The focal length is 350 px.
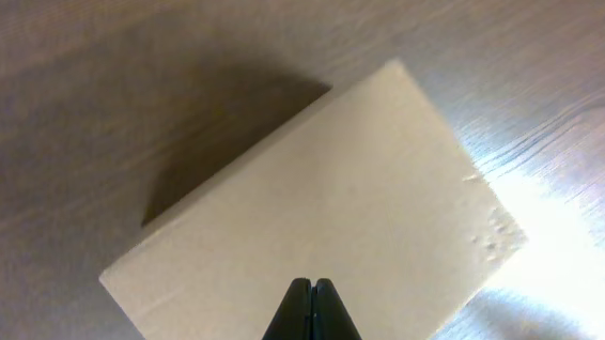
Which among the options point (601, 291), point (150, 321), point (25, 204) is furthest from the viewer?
point (601, 291)

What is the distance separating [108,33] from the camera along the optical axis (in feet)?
0.83

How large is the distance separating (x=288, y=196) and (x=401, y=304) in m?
0.09

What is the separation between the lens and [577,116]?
1.221 ft

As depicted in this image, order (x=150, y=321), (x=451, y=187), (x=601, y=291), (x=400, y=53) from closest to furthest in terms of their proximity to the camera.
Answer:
1. (x=150, y=321)
2. (x=451, y=187)
3. (x=400, y=53)
4. (x=601, y=291)

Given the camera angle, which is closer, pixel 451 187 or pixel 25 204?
pixel 451 187

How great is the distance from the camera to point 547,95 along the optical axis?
359mm

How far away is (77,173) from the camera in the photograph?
256 millimetres

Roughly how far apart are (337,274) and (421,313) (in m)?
0.05

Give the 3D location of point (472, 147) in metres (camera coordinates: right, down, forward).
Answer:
(0.171, -0.023, 0.339)

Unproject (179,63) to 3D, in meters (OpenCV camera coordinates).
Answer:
(-0.093, -0.081, 0.267)

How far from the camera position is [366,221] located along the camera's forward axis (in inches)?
7.92

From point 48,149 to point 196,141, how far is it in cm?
9.9

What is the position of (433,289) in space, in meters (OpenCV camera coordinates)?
(0.072, 0.066, 0.187)

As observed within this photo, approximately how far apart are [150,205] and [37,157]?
0.08m

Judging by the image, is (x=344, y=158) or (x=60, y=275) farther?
(x=60, y=275)

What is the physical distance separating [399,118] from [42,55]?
9.65 inches

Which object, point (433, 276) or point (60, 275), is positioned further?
point (60, 275)

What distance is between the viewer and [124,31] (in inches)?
10.11

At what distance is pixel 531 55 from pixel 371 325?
33.2 centimetres

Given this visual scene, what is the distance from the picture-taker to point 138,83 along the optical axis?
0.26 meters

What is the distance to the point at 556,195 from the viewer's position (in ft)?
1.22

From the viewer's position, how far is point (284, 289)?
194 mm
